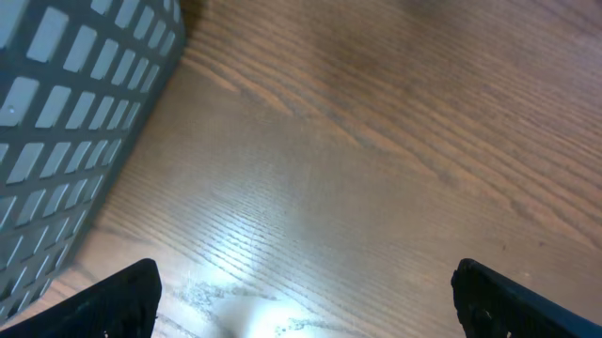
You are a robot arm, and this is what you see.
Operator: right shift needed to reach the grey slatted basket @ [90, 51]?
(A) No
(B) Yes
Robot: A
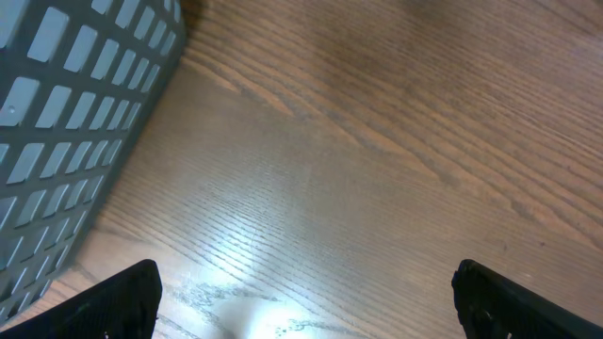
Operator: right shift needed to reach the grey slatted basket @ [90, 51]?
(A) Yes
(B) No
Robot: B
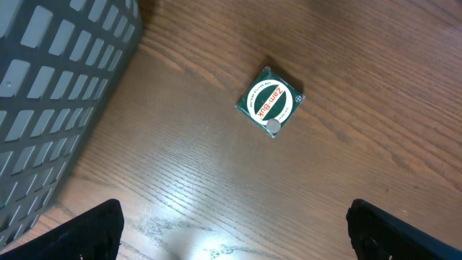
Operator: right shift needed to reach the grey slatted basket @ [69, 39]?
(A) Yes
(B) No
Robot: B
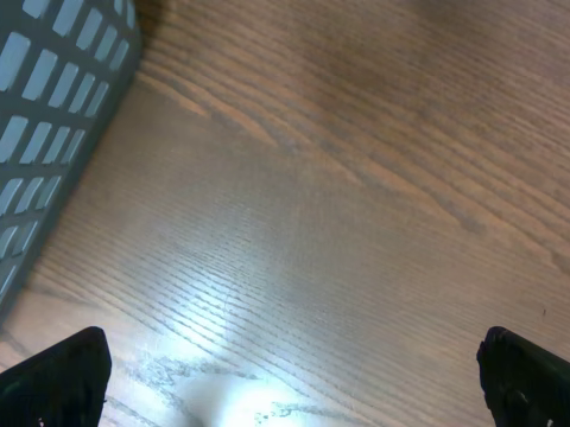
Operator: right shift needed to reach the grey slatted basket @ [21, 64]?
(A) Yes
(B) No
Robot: B
